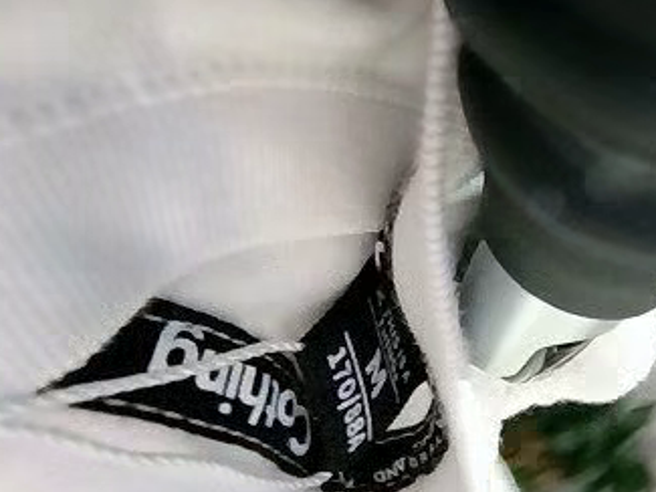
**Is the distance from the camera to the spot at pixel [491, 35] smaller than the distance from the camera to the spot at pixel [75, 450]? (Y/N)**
Y

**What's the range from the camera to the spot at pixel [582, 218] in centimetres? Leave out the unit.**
8.9

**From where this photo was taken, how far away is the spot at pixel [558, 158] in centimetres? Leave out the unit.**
8.4

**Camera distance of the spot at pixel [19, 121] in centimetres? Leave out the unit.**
8.3

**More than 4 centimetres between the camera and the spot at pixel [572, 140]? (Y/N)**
Y

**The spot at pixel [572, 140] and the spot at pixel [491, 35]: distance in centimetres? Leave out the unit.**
1.8

